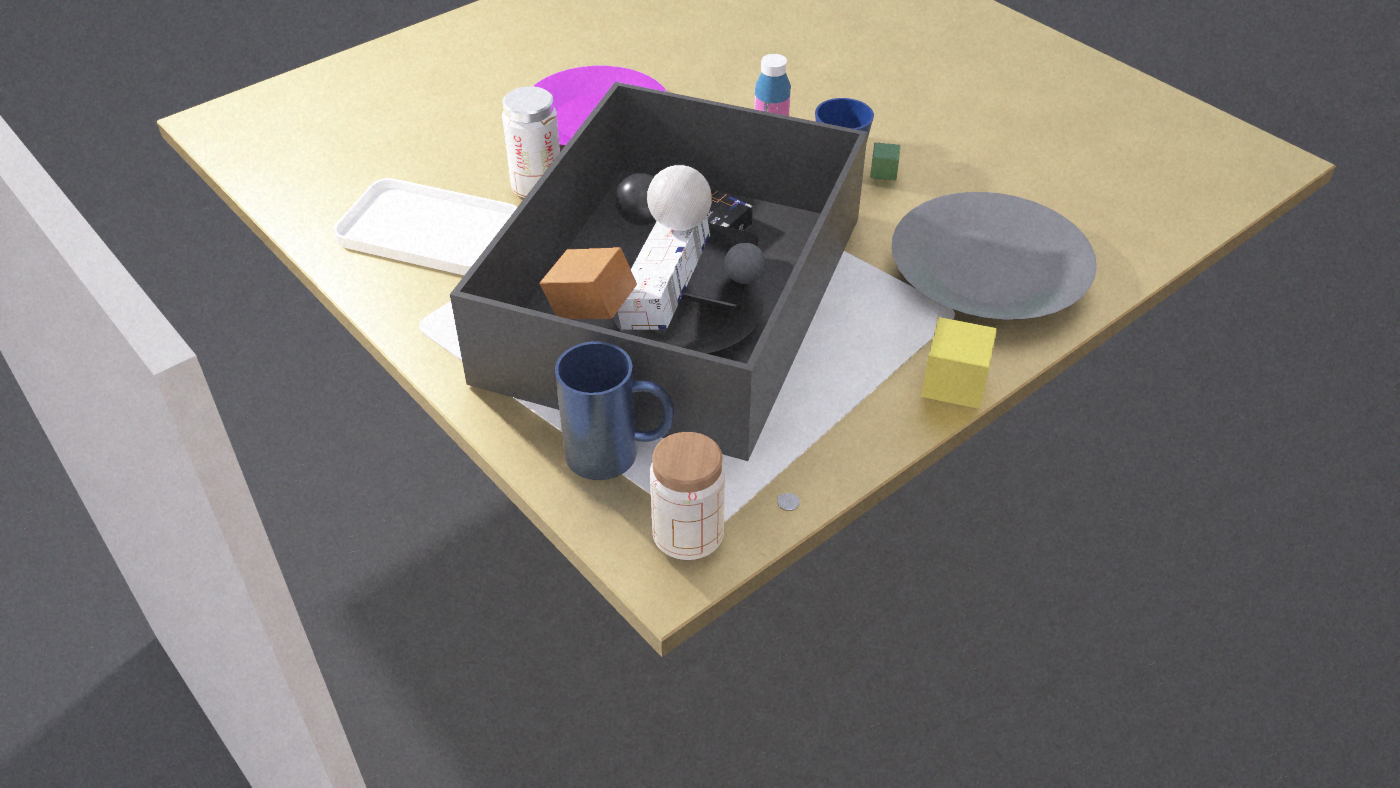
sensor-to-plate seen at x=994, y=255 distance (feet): 4.6
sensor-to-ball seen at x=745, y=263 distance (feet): 4.2
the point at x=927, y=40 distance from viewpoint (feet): 5.7
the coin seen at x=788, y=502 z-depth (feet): 3.8
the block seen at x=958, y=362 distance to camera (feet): 4.0
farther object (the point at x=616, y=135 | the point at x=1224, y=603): point at x=1224, y=603
